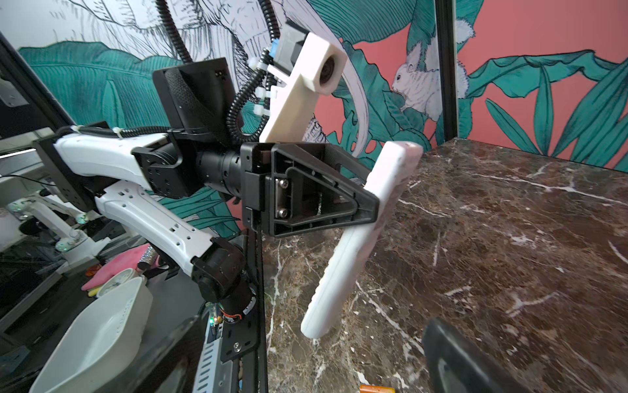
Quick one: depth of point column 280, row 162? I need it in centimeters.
15.5 cm.
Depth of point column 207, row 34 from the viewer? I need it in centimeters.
53.3 cm.
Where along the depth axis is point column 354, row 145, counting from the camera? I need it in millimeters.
729 mm.
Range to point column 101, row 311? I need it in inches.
22.0 in.
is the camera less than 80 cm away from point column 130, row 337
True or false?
True.
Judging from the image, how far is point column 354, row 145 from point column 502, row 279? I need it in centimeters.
51.1 cm.
